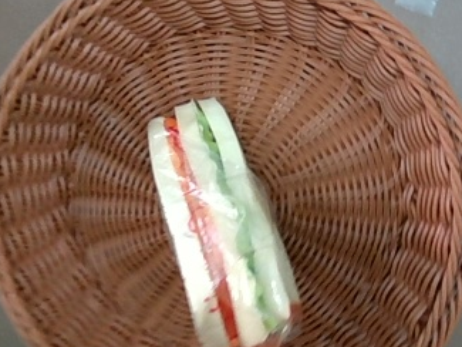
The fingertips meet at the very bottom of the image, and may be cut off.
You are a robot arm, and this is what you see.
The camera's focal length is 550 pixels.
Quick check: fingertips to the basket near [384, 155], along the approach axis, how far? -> about 187 mm
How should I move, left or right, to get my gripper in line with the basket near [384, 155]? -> right
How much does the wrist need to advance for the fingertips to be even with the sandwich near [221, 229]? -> about 109 mm
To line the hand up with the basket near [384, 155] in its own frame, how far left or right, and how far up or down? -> 81 mm right; 26 mm up
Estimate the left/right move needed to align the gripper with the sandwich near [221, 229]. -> 14 mm left
